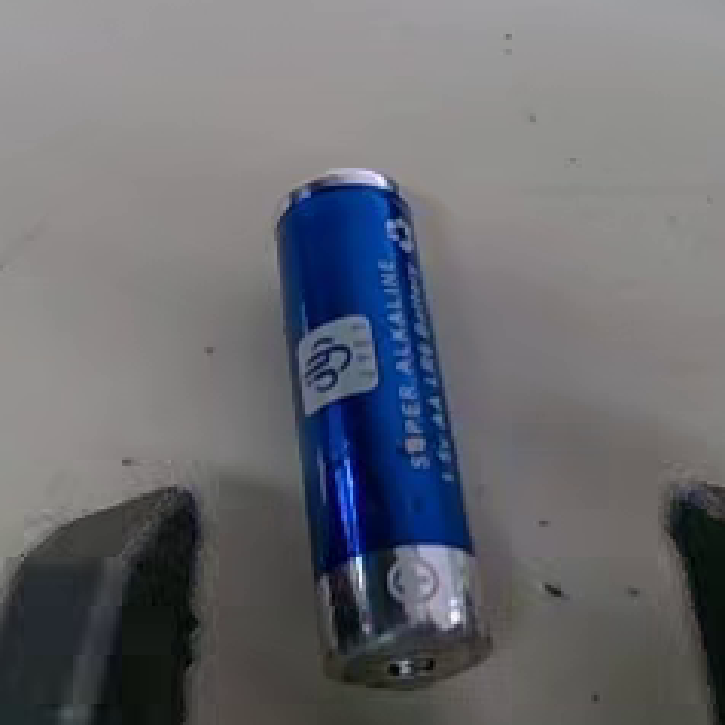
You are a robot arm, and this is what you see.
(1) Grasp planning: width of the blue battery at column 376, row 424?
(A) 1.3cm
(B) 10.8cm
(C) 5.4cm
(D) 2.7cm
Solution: A
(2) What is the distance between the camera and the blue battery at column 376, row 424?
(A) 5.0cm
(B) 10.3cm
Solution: B
